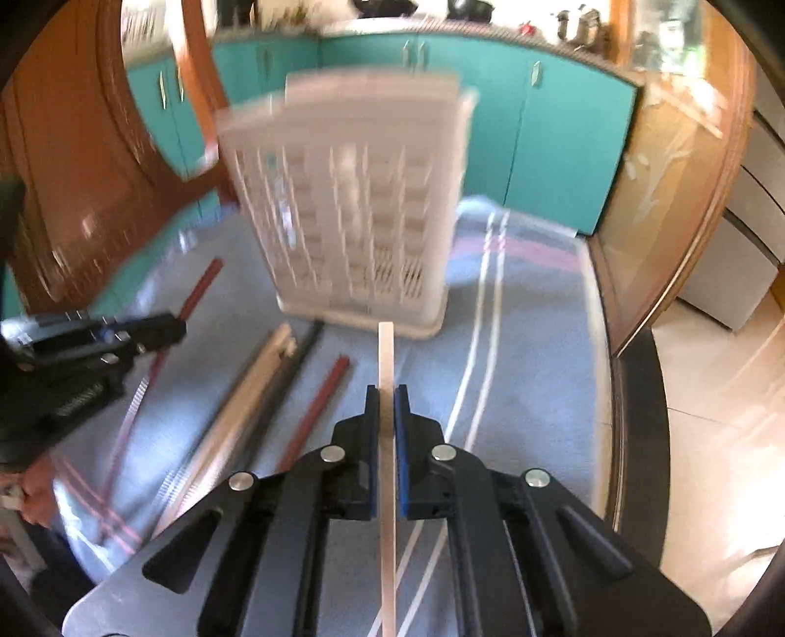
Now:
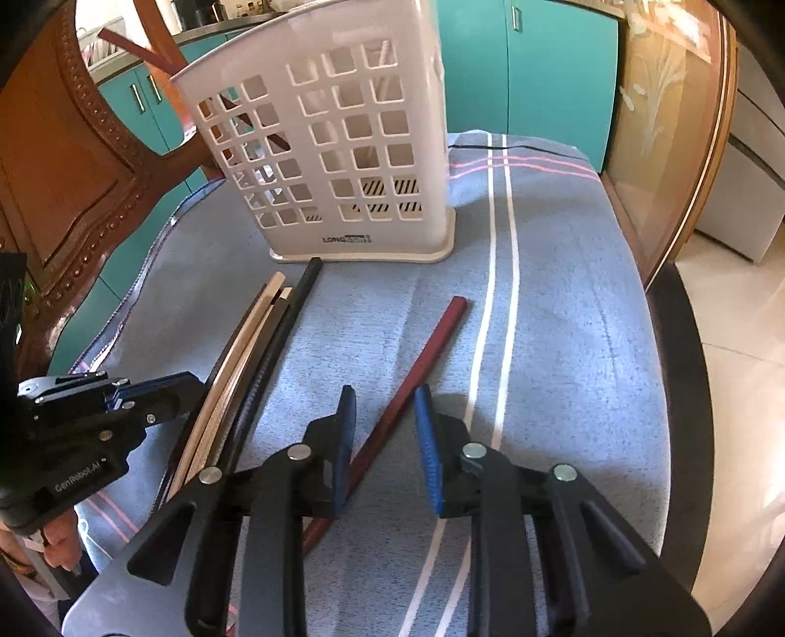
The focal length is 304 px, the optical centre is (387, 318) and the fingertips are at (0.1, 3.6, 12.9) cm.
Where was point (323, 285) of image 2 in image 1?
[323, 346]
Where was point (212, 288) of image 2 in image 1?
[218, 323]
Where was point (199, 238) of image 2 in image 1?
[208, 267]
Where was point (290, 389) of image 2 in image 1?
[290, 435]
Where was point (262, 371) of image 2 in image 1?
[262, 413]
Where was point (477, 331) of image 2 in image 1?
[451, 408]
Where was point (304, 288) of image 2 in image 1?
[307, 346]
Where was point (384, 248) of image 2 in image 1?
[381, 320]
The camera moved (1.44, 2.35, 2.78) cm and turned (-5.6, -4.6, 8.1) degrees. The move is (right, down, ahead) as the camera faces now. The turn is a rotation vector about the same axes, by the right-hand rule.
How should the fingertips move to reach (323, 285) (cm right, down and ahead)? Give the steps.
Match in image 1: (323, 346)
Lens distortion: small
With the camera's turn undone = (323, 346) rotated by (5.6, 4.6, -8.1) degrees = (351, 323)
Shift in y = 323 - 285 = 38 px
Pixels from centre = 323 - 318 = 5 px
Depth = (focal length × move down - pixels from centre × move ahead) / shift = (304 × 2.35 - 5 × 2.78) / 38 = (714.4 - 13.9) / 38 = 700.5 / 38 = 18.4 cm
Right of the camera = (x - centre x) × depth / focal length = (323 - 387) × 18.4 / 304 = -3.9 cm
Down from the camera = (y - centre y) × depth / focal length = (285 - 318) × 18.4 / 304 = -2.0 cm
From the fingertips = (right, down, depth) - fingertips = (-3.9, -2.0, 18.4) - (0.1, 3.6, 12.9) = (-4.0, -5.6, 5.5) cm
Would the fingertips close on that exact spot? no
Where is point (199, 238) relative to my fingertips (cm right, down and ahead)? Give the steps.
Match in image 1: (208, 267)
Lens distortion: too large to triangulate
Estimated depth ≈ 23.6 cm
Right of the camera ≈ -17.6 cm
Down from the camera ≈ -7.5 cm
From the fingertips = (right, down, depth) - fingertips = (-17.6, -7.5, 23.6) - (0.1, 3.6, 12.9) = (-17.7, -11.1, 10.7) cm
Would the fingertips close on that exact spot? no
